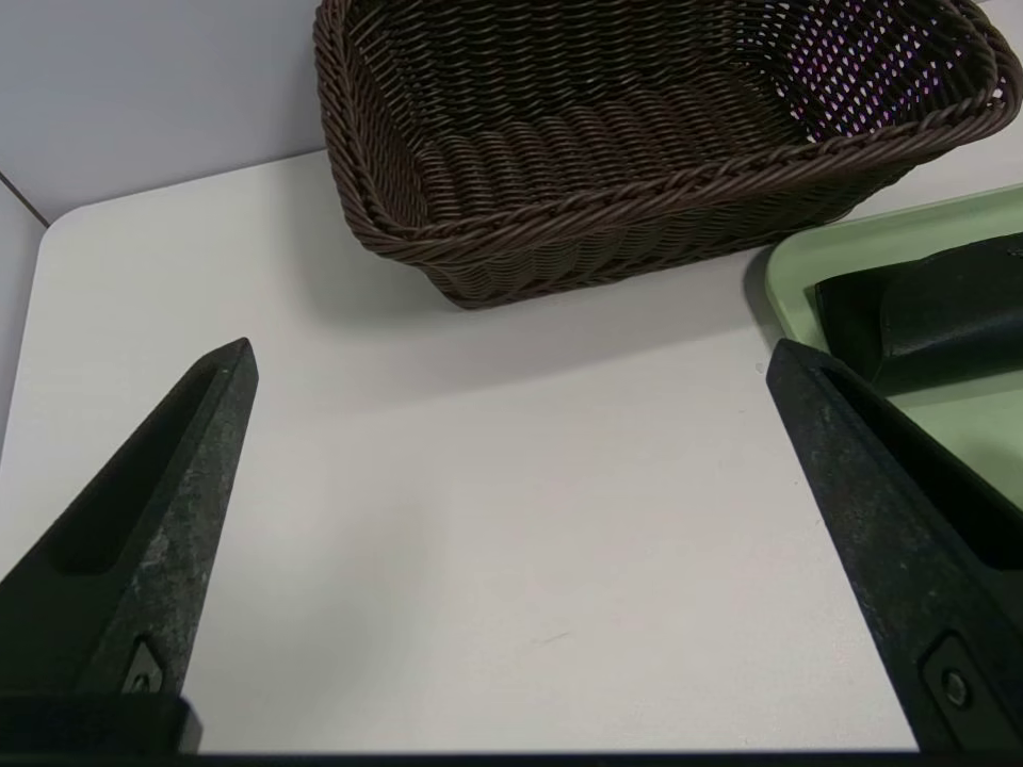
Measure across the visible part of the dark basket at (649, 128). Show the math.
Actual size ≈ 26.9 cm
Edges: (328, 154), (942, 154)
Size in the image = 942 - 328 = 614 px
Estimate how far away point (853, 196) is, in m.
0.34
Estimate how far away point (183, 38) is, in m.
0.39
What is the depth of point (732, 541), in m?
0.31
